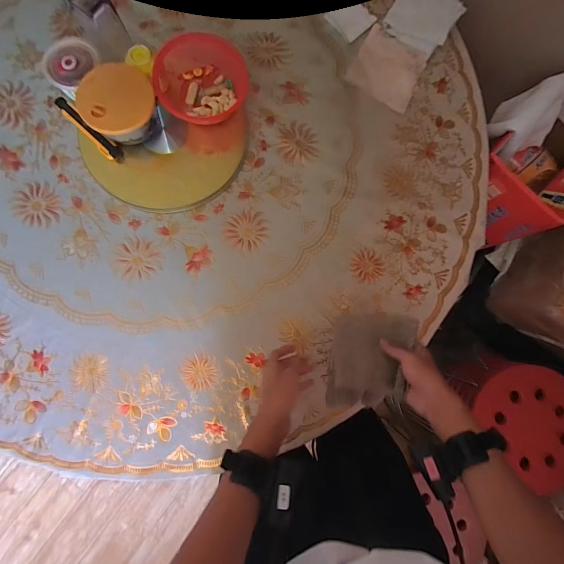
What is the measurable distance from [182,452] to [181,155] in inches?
22.55

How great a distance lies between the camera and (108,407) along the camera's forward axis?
58.6 cm

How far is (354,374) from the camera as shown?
0.484m

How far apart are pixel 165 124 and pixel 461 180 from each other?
63.3 centimetres

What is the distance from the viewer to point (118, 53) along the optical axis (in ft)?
1.935

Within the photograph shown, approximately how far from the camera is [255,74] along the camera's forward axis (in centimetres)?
67.6

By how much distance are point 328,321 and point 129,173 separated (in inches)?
19.33

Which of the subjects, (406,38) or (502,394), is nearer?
(406,38)

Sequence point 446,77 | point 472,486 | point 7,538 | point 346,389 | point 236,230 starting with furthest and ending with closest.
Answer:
point 7,538 > point 446,77 > point 236,230 > point 346,389 > point 472,486

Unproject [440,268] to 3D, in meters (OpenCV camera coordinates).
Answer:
(0.329, -0.027, 0.659)

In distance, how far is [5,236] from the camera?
0.609m

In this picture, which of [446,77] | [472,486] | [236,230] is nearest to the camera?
[472,486]

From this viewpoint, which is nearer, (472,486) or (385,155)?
(472,486)

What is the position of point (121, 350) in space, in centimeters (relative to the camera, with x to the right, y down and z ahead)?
(-30.1, 12.9, 59.8)

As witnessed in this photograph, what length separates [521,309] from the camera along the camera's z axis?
0.820 meters

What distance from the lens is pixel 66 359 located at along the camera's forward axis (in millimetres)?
591

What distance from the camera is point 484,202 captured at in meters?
0.679

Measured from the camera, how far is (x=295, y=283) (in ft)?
2.095

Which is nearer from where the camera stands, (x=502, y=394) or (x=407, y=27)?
(x=407, y=27)

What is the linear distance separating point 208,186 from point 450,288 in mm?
536

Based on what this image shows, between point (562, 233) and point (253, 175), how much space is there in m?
0.813

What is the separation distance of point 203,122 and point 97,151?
0.214m

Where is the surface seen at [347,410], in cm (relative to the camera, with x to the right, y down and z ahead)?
(12.6, 24.7, 61.4)
